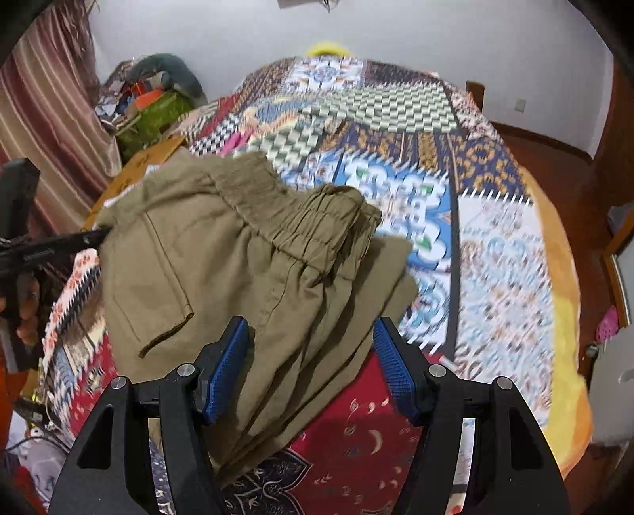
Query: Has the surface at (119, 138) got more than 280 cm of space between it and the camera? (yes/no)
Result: no
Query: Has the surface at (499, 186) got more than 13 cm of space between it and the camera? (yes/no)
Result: yes
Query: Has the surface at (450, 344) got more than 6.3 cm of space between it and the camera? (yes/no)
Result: yes
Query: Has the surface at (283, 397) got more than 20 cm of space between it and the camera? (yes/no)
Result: no
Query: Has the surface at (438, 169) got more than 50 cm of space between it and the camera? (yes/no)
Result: no
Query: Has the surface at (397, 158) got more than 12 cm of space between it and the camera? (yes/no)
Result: yes
